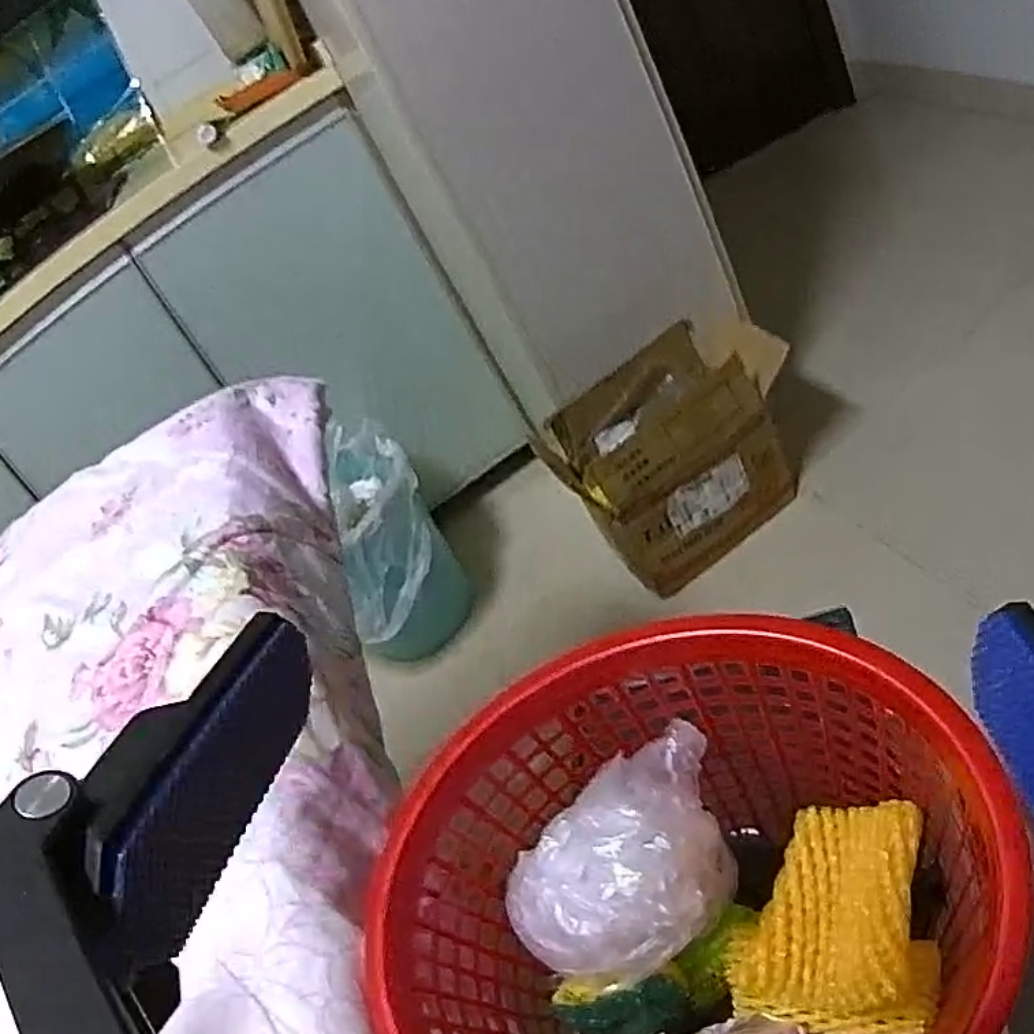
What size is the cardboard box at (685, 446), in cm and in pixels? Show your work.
Actual span ≈ 30.0 cm
Opposite edges: (594, 520), (774, 376)
Span in pixels = √((774 − 594)² + (520 − 376)²) = 231 px
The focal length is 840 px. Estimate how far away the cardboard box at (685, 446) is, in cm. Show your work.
Distance = focal length × actual span / span in pixels = 840 × 30.0 / 231 = 109.1 cm
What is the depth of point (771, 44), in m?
2.106
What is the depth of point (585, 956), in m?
0.235
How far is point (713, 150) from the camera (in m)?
2.152
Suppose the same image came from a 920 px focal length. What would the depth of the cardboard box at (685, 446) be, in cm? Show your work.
Distance = focal length × actual span / span in pixels = 920 × 30.0 / 231 = 119.5 cm
